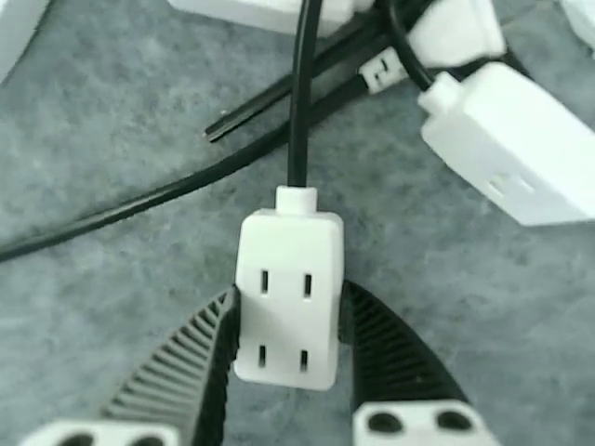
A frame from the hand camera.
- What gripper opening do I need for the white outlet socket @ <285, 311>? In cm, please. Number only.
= 2.9
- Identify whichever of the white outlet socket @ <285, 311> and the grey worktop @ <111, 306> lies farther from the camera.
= grey worktop
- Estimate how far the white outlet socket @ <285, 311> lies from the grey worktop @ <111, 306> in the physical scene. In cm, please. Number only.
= 6.0
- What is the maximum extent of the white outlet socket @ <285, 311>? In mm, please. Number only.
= 56
